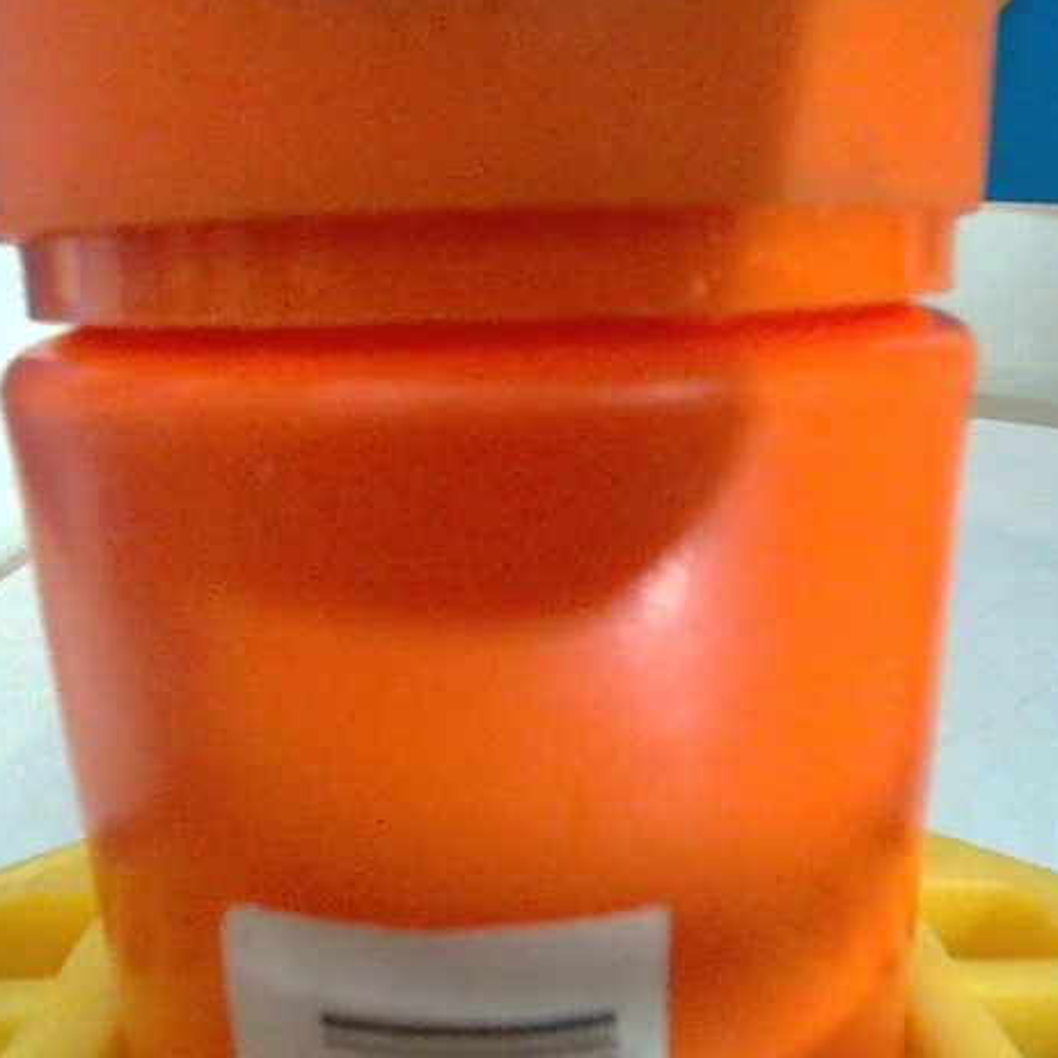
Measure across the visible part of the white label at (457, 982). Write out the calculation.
Physical size ≈ 2.6 cm
Opposite edges: (227, 982), (667, 982)
Size in the image = 667 - 227 = 440 px
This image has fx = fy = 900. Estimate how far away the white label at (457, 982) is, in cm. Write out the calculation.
Depth = focal length * physical size / size in the image = 900 * 2.6 / 440 = 5.3 cm
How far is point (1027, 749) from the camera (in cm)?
36.4
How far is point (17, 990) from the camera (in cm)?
5.8
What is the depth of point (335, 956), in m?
0.050
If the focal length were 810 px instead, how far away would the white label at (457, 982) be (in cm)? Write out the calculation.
Depth = focal length * physical size / size in the image = 810 * 2.6 / 440 = 4.8 cm
